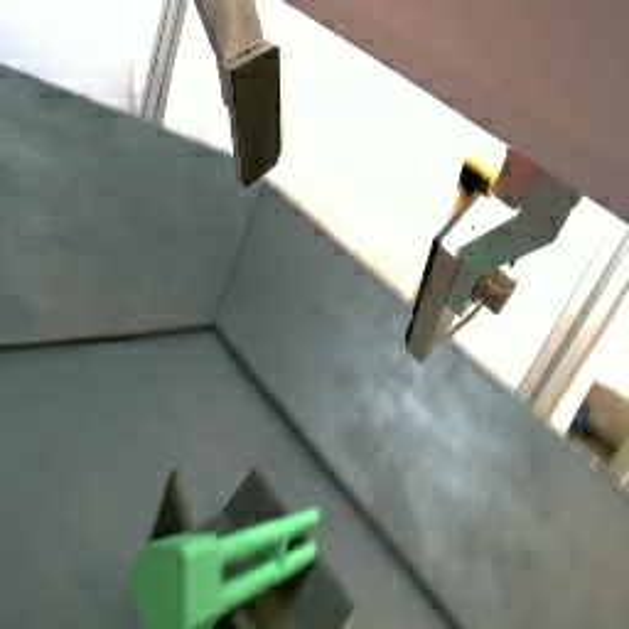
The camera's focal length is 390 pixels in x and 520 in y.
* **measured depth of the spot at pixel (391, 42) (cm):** 8.1
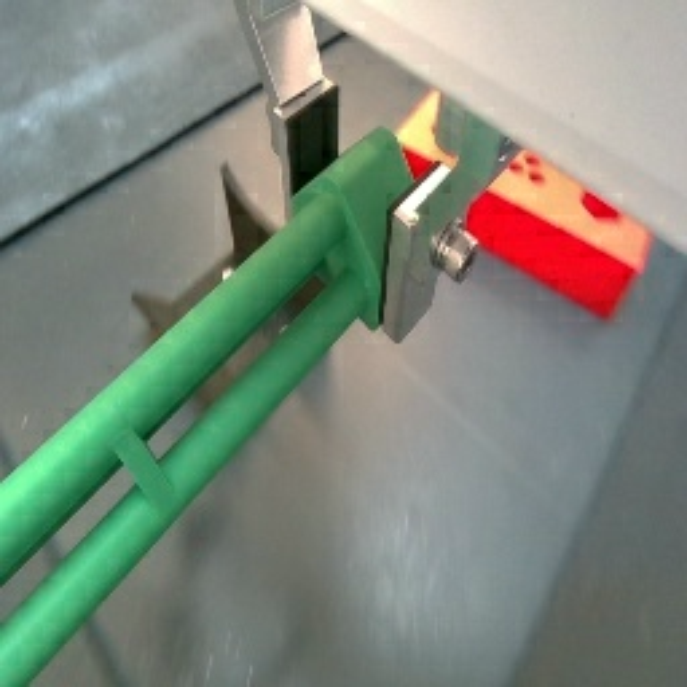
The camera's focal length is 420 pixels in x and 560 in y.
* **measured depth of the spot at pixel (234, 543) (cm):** 27.5
